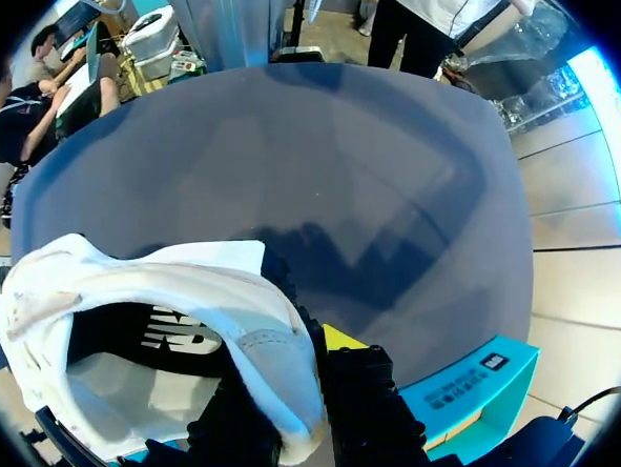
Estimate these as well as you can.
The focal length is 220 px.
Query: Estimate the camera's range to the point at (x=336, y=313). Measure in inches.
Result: 12.1 inches
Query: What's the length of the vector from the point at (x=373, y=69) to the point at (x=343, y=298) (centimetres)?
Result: 45.3 centimetres
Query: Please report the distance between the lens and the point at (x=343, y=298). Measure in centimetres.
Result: 31.1 centimetres
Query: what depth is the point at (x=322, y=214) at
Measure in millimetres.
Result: 319 millimetres
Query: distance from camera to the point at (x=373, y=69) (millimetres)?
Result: 365 millimetres
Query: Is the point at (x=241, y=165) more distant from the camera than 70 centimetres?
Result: no
